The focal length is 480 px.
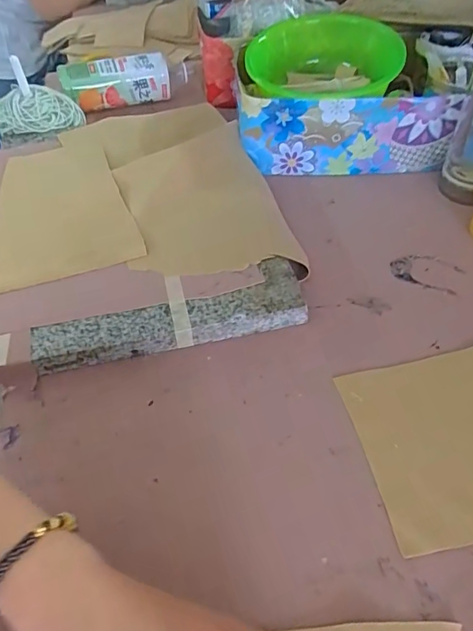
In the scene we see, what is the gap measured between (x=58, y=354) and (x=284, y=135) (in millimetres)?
370

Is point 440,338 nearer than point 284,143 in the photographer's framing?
Yes

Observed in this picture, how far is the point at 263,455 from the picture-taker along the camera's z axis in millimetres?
376

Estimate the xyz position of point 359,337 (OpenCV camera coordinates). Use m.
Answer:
(0.114, 0.021, 0.450)

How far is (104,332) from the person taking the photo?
16.75 inches

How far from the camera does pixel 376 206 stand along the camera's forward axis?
22.62 inches

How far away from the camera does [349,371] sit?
1.395 feet

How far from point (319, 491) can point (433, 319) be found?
0.677ft

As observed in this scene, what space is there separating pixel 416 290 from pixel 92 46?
780 mm

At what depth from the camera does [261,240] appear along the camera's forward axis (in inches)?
20.52

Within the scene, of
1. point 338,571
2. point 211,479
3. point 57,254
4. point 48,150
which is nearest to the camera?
point 338,571

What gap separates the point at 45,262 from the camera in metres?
0.481

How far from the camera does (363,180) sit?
2.024 feet

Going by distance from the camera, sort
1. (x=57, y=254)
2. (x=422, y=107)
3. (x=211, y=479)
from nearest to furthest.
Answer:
(x=211, y=479), (x=57, y=254), (x=422, y=107)

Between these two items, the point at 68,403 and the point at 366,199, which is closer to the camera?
the point at 68,403

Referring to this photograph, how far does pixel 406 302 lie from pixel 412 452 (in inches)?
6.39

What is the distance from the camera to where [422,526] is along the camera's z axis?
13.26 inches

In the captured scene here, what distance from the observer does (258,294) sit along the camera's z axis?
0.453 m

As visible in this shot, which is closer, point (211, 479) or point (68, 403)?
point (211, 479)

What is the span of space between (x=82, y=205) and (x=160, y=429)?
11.14 inches

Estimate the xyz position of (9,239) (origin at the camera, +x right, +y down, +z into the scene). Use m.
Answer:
(-0.237, -0.080, 0.506)

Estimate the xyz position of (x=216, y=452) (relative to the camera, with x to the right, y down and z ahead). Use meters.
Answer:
(-0.016, 0.107, 0.377)

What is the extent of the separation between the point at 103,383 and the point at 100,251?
0.475ft
